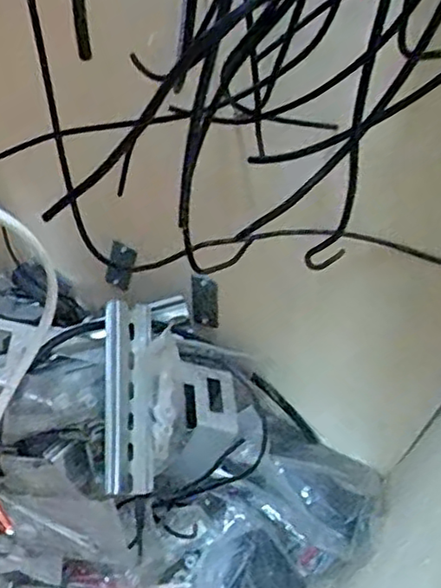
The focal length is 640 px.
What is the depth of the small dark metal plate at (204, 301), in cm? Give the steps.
Edges: (204, 275), (204, 327)
Real size ≈ 3.9 cm
Size in pixels = 327 − 275 = 52 px
Distance = focal length × real size ÷ size in pixels = 640 × 3.9 ÷ 52 = 48.0 cm
